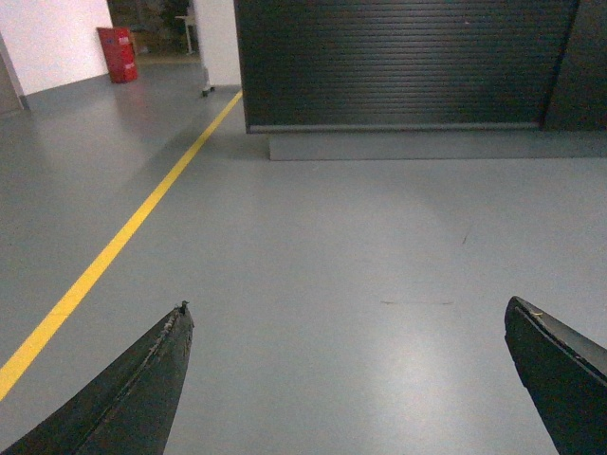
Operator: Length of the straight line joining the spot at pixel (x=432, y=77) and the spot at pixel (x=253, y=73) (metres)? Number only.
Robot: 0.75
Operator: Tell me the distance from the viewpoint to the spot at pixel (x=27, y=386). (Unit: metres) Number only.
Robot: 0.76
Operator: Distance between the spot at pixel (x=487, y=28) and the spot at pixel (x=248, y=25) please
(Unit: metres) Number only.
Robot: 0.94
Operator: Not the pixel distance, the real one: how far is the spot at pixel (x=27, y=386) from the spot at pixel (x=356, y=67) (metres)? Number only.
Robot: 1.49
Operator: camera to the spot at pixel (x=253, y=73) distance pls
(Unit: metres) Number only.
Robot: 1.60
